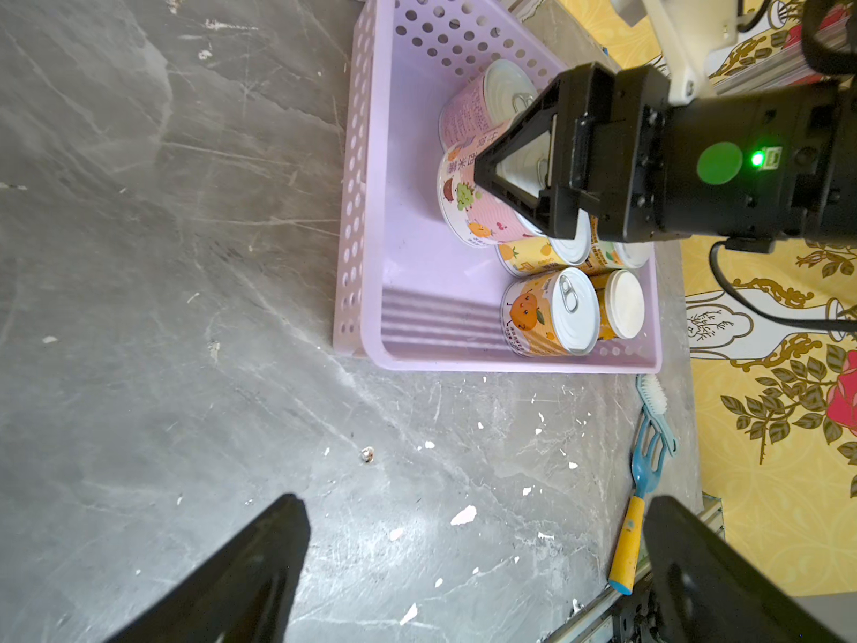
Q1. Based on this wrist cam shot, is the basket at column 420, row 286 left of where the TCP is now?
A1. yes

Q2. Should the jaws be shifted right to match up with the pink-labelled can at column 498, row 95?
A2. yes

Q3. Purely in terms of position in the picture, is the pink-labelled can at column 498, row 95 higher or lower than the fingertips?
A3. higher

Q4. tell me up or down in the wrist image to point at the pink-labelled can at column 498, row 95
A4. up

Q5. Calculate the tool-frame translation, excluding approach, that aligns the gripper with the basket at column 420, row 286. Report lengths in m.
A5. 0.041 m to the left and 0.027 m down

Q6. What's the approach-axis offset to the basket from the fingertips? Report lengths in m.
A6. 0.208 m

